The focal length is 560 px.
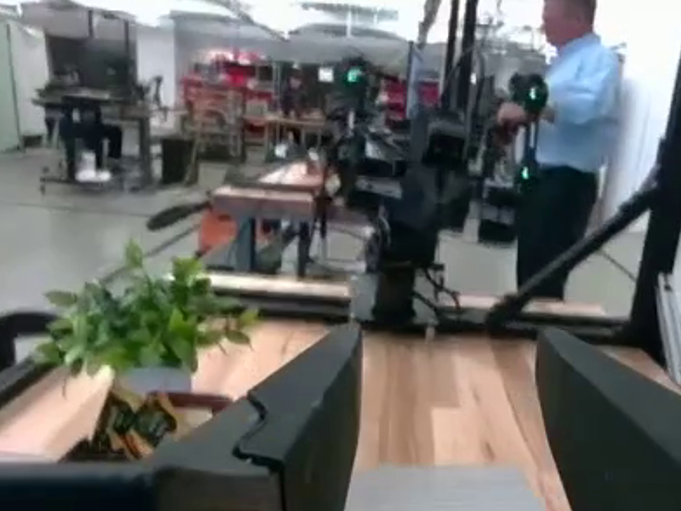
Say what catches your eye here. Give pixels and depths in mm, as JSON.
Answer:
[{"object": "person", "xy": [572, 98], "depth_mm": 2033}]

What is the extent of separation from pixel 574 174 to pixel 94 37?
170.71 inches

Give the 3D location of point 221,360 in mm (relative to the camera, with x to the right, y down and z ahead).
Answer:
(-138, 125, 687)

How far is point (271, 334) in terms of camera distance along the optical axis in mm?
767

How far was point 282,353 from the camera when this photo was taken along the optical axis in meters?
0.714

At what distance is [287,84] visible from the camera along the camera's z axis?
464.5 cm

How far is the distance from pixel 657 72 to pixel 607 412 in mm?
4574

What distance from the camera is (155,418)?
17.36 inches

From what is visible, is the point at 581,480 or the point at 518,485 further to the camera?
the point at 518,485

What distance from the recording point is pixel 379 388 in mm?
632

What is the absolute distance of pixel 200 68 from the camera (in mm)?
4786

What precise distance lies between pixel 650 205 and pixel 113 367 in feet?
2.185

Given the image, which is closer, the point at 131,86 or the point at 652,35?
the point at 652,35

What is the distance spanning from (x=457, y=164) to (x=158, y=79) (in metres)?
4.762

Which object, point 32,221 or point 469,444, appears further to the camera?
point 32,221

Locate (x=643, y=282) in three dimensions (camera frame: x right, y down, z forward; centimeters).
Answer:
(42.6, 3.8, 74.3)

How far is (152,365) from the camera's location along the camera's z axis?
0.481 metres

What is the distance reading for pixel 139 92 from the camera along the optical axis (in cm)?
492.6
